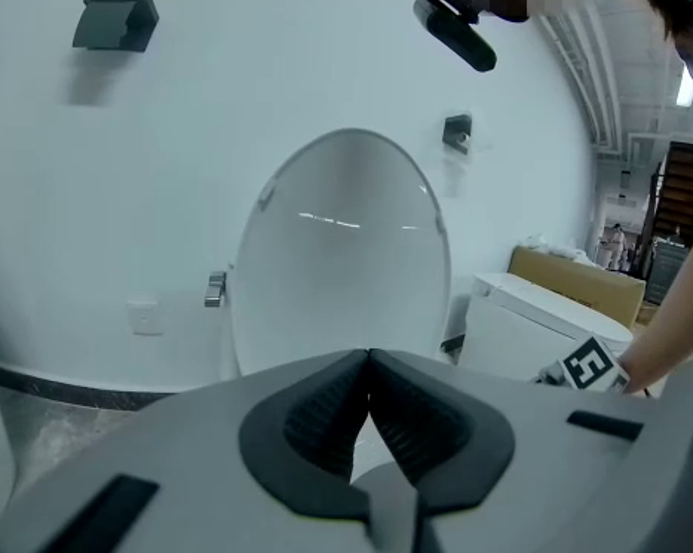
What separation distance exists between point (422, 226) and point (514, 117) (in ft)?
4.17

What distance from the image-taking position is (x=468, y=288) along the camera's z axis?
1139mm

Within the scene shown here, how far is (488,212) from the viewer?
1019 mm

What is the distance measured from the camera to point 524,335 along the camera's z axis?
0.74 m

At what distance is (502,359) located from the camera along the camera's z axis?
845 mm

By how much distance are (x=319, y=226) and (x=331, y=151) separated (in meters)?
0.11

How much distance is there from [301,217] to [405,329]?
25.8 centimetres

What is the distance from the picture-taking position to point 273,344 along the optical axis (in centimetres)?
29.8

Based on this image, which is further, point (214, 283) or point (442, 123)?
point (442, 123)

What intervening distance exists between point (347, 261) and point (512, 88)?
4.931 feet

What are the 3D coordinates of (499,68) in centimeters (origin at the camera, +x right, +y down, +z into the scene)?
(82.0, -110.7, 73.2)

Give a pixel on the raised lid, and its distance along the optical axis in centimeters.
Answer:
(340,252), 31.8 centimeters

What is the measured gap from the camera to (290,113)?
491 mm

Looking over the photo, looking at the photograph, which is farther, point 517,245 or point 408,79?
point 517,245

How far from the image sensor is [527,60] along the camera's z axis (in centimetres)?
79.6

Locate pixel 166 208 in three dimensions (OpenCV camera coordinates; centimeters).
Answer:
(-43.8, -14.9, 45.3)

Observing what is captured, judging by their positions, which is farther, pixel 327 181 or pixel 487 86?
pixel 487 86

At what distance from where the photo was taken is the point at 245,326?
278 mm
